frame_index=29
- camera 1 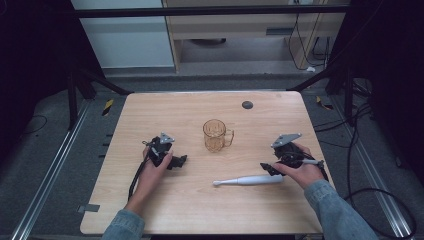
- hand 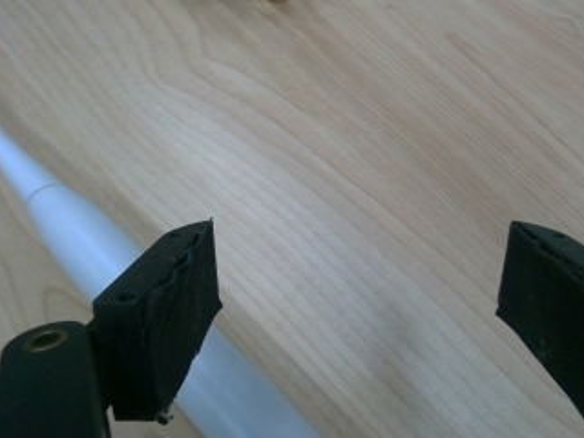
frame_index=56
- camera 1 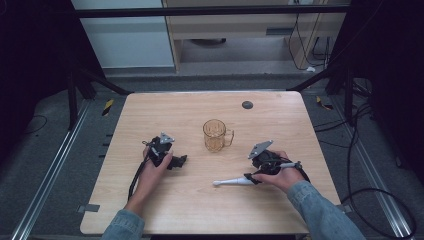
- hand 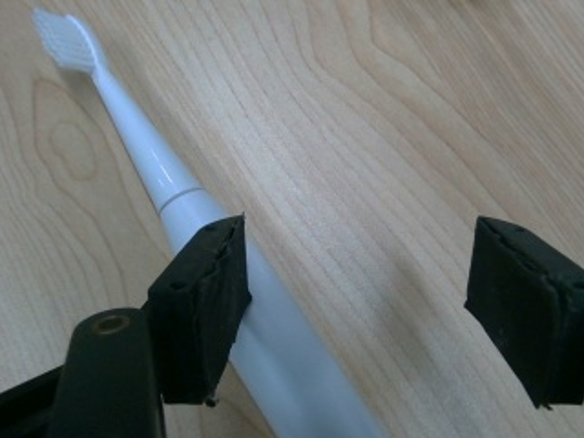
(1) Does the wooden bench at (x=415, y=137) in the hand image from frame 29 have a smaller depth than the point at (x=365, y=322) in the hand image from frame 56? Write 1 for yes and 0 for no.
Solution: 0
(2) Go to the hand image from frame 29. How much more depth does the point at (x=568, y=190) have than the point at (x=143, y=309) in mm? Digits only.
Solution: 106
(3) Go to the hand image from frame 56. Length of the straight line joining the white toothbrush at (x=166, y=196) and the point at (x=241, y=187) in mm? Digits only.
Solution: 29
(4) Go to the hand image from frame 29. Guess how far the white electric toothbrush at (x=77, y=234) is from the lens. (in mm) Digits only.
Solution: 151
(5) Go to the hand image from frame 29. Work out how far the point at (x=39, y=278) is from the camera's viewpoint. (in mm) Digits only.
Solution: 167
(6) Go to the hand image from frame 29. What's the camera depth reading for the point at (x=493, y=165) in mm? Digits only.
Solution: 178
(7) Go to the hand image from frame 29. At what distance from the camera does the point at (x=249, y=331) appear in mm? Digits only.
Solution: 156
